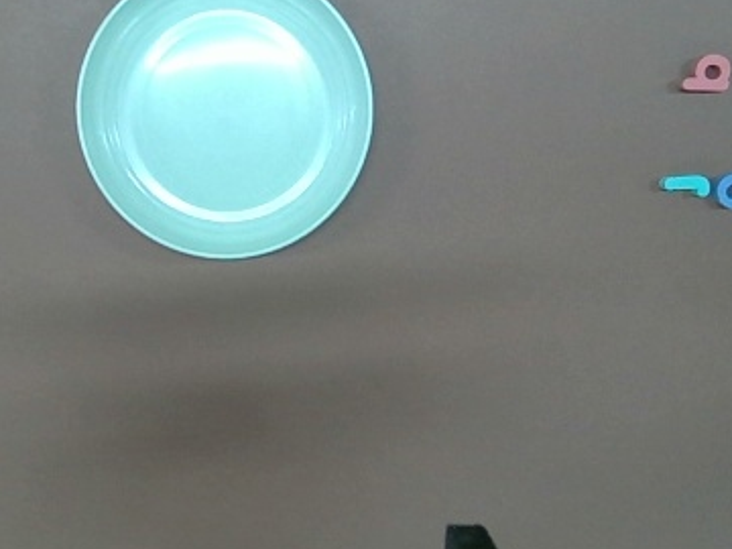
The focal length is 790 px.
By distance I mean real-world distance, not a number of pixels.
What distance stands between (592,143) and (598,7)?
3.67 inches

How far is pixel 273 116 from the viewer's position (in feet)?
1.76

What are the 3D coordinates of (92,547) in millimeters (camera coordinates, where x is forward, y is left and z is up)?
(584, 208, -208)

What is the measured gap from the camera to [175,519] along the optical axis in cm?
58.9

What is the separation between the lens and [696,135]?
0.59 m

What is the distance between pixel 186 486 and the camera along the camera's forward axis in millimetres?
585

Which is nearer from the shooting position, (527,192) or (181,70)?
(181,70)

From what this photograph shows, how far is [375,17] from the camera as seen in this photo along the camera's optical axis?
0.54 m

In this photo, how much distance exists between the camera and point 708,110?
22.98 inches

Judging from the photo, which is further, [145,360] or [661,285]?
[661,285]

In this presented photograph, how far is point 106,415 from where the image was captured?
566 millimetres

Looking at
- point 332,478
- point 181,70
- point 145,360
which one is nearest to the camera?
point 181,70

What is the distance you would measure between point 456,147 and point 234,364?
22.2 centimetres

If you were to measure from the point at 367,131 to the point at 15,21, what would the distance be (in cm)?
25.1

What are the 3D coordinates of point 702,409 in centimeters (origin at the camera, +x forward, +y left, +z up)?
(62.9, -24.9, -10.1)

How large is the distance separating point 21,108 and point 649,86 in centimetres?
43.8

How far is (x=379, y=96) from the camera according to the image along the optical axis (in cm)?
54.9

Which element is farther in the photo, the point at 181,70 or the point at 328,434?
the point at 328,434

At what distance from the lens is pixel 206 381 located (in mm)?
571

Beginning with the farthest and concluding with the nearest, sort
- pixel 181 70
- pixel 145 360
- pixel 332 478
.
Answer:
pixel 332 478 > pixel 145 360 > pixel 181 70

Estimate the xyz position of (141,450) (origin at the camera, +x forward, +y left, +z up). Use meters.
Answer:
(0.574, 0.167, -0.131)

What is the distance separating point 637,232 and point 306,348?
0.830ft

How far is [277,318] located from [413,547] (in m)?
0.21
